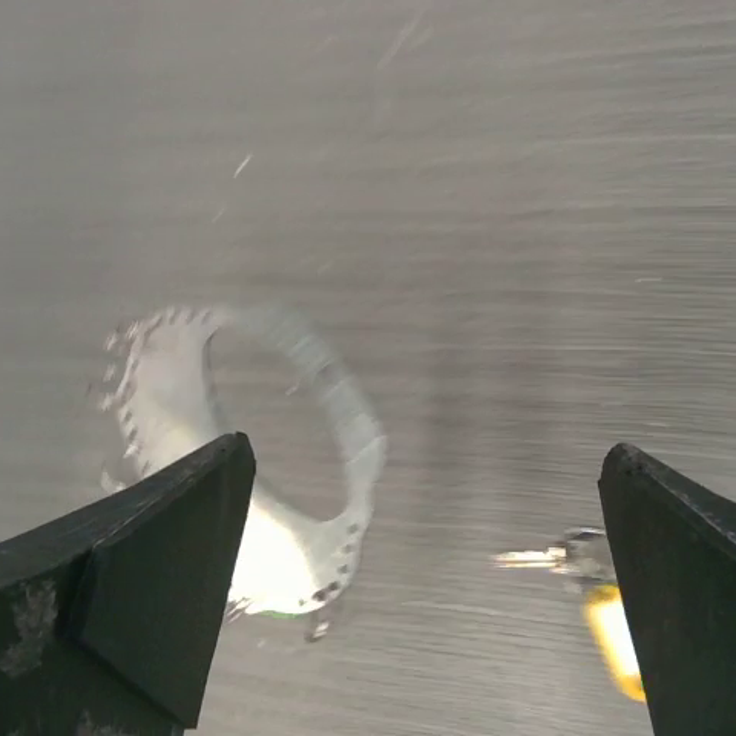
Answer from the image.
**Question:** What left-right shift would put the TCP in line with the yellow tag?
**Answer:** For the fingers to line up with the yellow tag, the hand should shift 75 millimetres to the right.

